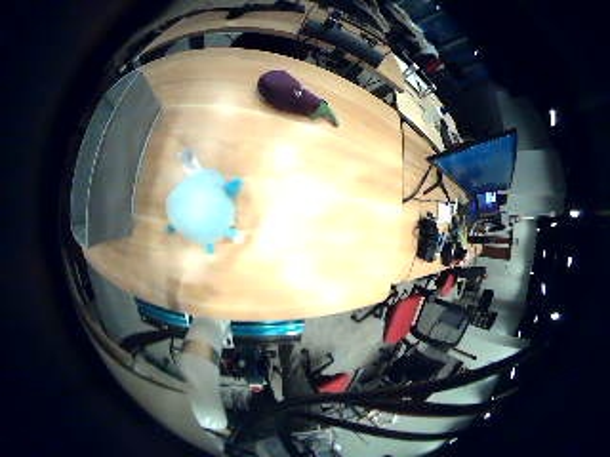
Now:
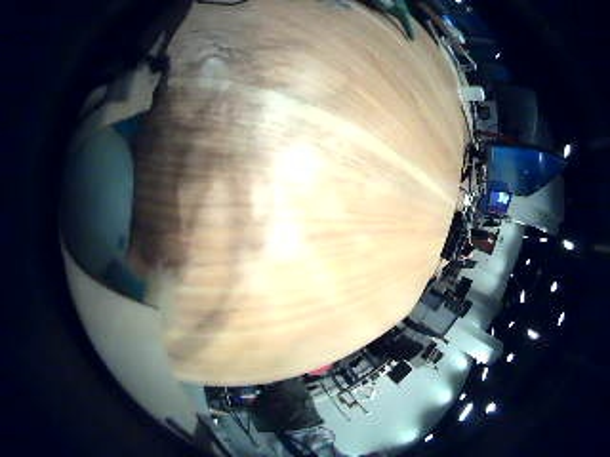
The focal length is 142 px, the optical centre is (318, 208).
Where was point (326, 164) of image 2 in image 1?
[293, 198]
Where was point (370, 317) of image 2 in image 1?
[332, 274]
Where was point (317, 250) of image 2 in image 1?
[293, 222]
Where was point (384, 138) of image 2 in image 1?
[313, 187]
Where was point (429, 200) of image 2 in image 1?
[354, 208]
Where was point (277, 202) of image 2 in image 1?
[281, 207]
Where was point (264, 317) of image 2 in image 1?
[275, 246]
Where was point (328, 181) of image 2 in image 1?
[294, 202]
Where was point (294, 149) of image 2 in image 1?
[285, 195]
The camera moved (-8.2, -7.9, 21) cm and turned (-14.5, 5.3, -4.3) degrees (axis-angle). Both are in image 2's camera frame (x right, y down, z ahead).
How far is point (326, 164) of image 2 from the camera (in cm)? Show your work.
Match in image 1: (293, 198)
Lens distortion: small
Without the rotation = (293, 198) rotated by (14.5, -5.3, 4.3) degrees = (280, 157)
Shift in x = 280 - 326 = -46 px
Pixels from centre = 280 - 318 = -38 px
Depth = (focal length * move right - pixels from centre * move ahead) / shift = (142 * (-8.2) - (-38) * 21) / (-46) = (-1164.4 - (-798)) / (-46) = -366.4 / (-46) = 8.0 cm
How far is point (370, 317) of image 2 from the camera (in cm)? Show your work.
Match in image 1: (332, 274)
Lens distortion: too large to triangulate
Depth by eye: about 16.5 cm
